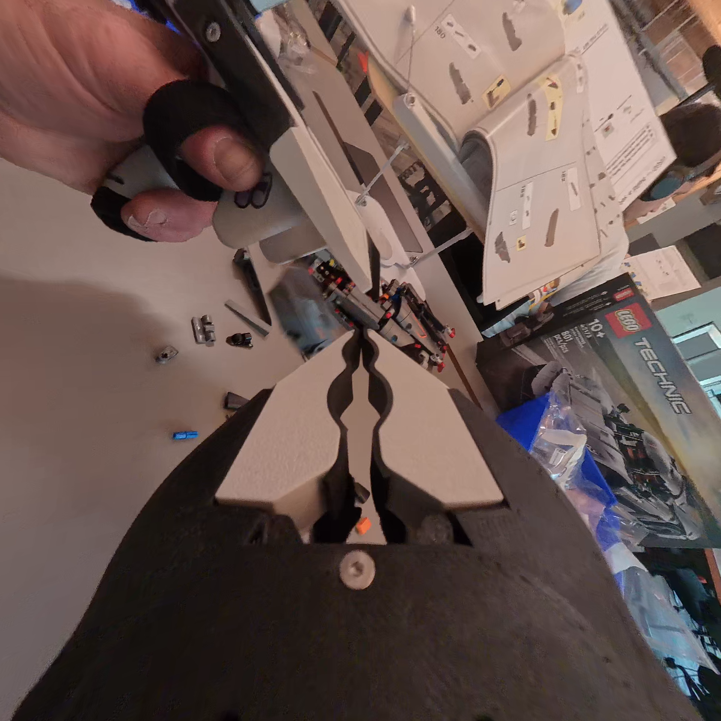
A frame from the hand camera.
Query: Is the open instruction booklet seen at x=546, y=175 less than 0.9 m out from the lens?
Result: yes
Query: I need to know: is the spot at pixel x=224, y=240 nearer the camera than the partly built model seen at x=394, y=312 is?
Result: yes
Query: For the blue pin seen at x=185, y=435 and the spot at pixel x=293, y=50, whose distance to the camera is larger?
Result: the spot at pixel x=293, y=50
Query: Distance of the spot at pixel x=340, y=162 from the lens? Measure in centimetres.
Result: 55.9 cm
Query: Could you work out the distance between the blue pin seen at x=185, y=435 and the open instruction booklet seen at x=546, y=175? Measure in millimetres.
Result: 497 mm
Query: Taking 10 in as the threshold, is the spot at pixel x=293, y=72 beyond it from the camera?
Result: yes
